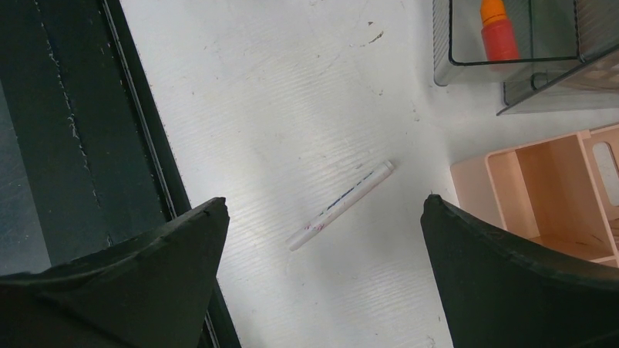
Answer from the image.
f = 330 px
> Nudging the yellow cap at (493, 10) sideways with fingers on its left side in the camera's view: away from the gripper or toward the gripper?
away from the gripper
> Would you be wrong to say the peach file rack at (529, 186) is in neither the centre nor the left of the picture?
no
